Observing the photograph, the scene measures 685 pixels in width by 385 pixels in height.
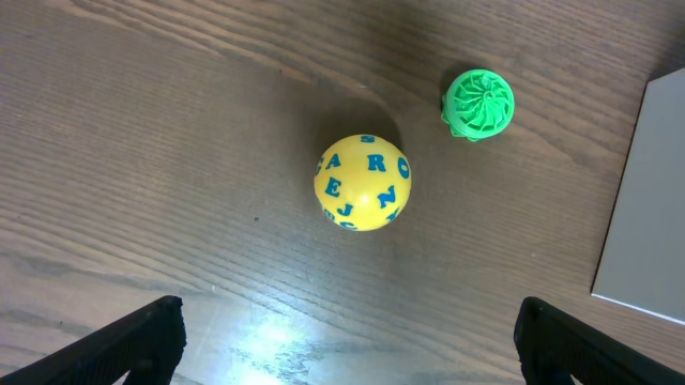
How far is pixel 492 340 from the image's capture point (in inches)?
10.76

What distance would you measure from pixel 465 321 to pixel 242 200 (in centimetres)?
19.9

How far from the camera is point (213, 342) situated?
0.865 feet

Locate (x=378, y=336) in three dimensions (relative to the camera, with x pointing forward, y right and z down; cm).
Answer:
(27.0, 2.6, 11.1)

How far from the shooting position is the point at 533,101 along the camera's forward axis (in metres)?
0.287

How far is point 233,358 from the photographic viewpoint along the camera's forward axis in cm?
26.4

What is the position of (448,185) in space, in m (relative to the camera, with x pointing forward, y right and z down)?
(0.279, 0.083, -0.006)

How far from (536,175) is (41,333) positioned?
15.91 inches

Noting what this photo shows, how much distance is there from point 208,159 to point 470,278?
22.7 cm

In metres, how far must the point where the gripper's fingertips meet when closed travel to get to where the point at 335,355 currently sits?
0.195

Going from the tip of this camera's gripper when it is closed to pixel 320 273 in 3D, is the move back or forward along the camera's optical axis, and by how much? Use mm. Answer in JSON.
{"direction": "forward", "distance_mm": 175}

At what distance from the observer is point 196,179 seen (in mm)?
271

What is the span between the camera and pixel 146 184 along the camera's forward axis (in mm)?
269

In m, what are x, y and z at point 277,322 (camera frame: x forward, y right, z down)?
(0.267, -0.052, 0.099)

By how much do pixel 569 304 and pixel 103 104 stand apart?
1.329ft

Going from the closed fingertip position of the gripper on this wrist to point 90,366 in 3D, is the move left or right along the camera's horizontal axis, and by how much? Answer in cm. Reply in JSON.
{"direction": "left", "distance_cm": 4.6}

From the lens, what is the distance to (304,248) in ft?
0.890

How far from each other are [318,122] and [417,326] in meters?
0.179

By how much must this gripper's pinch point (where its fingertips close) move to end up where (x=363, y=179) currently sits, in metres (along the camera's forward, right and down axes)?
(0.116, 0.012, -0.042)

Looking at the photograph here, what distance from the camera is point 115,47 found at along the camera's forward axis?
0.900 ft

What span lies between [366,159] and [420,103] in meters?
0.099

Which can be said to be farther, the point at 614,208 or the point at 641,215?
the point at 614,208

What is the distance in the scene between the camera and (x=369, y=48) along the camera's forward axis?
283 mm
